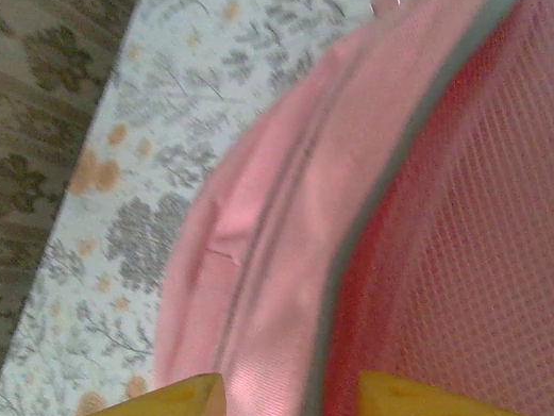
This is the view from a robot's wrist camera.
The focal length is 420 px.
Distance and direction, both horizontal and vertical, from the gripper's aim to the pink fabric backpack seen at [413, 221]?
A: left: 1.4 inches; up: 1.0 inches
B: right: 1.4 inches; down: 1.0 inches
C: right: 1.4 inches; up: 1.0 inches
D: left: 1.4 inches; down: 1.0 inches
C: right: 1.4 inches; up: 1.0 inches
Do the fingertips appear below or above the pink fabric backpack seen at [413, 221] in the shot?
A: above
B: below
B: below
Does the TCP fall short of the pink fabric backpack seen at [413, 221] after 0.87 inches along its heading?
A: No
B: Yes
B: Yes
